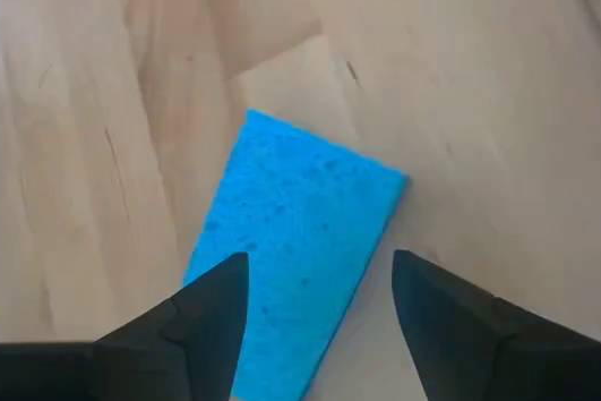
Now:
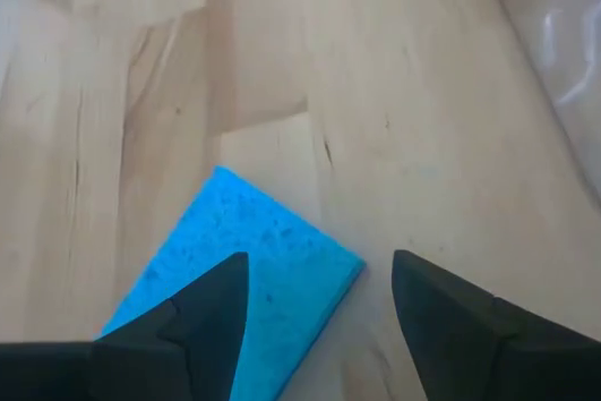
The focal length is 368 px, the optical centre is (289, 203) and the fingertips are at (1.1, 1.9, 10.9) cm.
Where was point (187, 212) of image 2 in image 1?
[229, 162]
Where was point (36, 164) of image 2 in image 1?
[68, 138]
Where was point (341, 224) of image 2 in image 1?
[379, 142]
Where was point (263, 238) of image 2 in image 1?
[308, 174]
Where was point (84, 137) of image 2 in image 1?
[104, 103]
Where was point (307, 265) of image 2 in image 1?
[354, 192]
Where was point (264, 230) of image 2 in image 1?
[308, 166]
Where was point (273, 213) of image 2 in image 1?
[313, 147]
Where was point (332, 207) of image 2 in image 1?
[367, 127]
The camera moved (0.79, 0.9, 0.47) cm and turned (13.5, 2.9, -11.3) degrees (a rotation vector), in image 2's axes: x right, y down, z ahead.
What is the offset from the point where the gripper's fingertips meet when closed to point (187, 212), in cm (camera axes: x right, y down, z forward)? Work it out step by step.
Same point in image 1: (229, 162)
Lens distortion: small
With the camera's turn undone = (229, 162) rotated by (-13.5, -2.9, 11.3) degrees = (211, 236)
Parallax in x = 211 − 187 = 24 px
Pixels from centre = 211 − 289 = -78 px
Depth = (focal length × move right − pixels from centre × move ahead) ÷ parallax = (368 × 0.79 − (-78) × 0.47) ÷ 24 = (290.72 − (-36.66)) ÷ 24 = 327.38 ÷ 24 = 13.6 cm
Right of the camera = (x − centre x) × depth ÷ focal length = (187 − 289) × 13.6 ÷ 368 = -3.8 cm
Down from the camera = (y − centre y) × depth ÷ focal length = (212 − 203) × 13.6 ÷ 368 = 0.3 cm
Offset = (right, down, depth) − fingertips = (-3.8, 0.3, 13.6) − (1.1, 1.9, 10.9) = (-4.9, -1.6, 2.7) cm
Between the fingers? no
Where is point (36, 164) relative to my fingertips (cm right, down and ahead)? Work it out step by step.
Same point in image 1: (68, 138)
Lens distortion: small
With the camera's turn undone = (68, 138) rotated by (-13.5, -2.9, 11.3) degrees = (57, 180)
Parallax in x = 57 − 36 = 21 px
Pixels from centre = 57 − 289 = -232 px
Depth = (focal length × move right − pixels from centre × move ahead) ÷ parallax = (368 × 0.79 − (-232) × 0.47) ÷ 21 = (290.72 − (-109.04)) ÷ 21 = 399.76 ÷ 21 = 19.0 cm
Right of the camera = (x − centre x) × depth ÷ focal length = (36 − 289) × 19.0 ÷ 368 = -13.1 cm
Down from the camera = (y − centre y) × depth ÷ focal length = (164 − 203) × 19.0 ÷ 368 = -2.0 cm
Offset = (right, down, depth) − fingertips = (-13.1, -2.0, 19.0) − (1.1, 1.9, 10.9) = (-14.2, -3.9, 8.1) cm
Between the fingers? no
